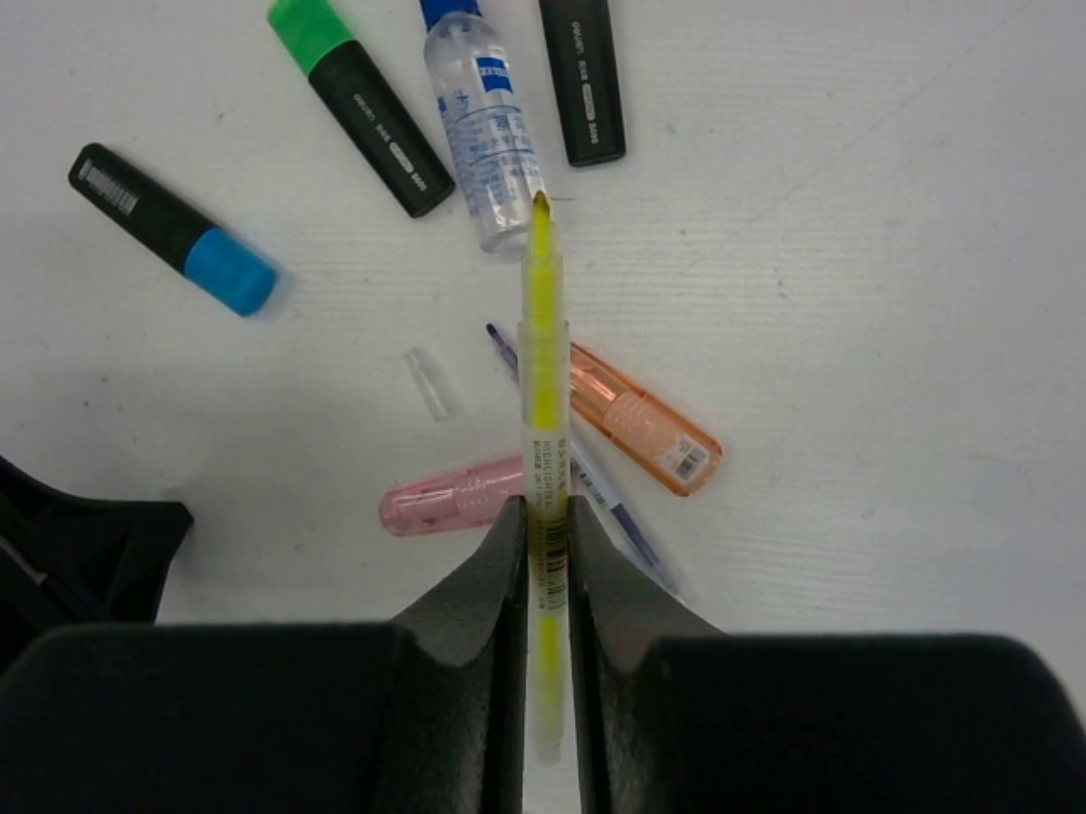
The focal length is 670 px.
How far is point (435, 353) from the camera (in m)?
0.290
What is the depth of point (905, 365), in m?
0.266
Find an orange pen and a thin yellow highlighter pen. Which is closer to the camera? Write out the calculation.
Orange pen: pixel (672, 448), depth ≈ 26.6 cm
Thin yellow highlighter pen: pixel (545, 331), depth ≈ 12.6 cm
Comparison: 12.6 < 26.6
Closer: thin yellow highlighter pen
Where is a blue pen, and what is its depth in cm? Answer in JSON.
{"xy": [586, 467], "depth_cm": 28.0}
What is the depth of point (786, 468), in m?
0.274
